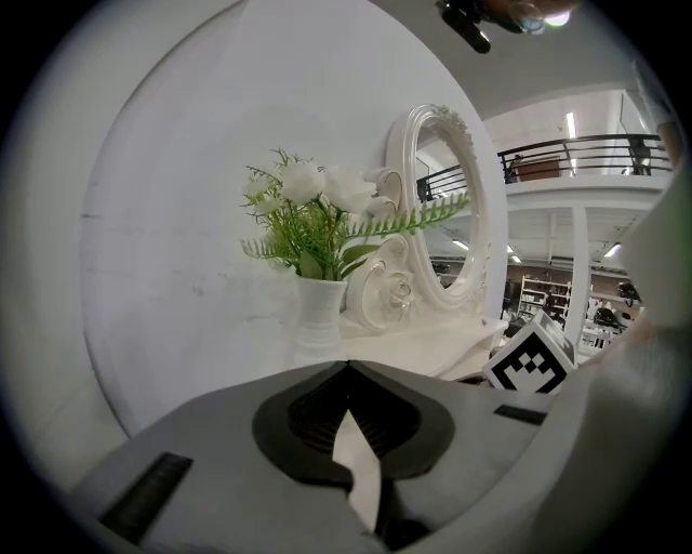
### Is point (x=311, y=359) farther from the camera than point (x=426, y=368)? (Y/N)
N.

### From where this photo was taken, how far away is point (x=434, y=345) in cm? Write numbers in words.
Twenty-eight centimetres.

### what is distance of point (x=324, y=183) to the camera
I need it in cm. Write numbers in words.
Ten centimetres.

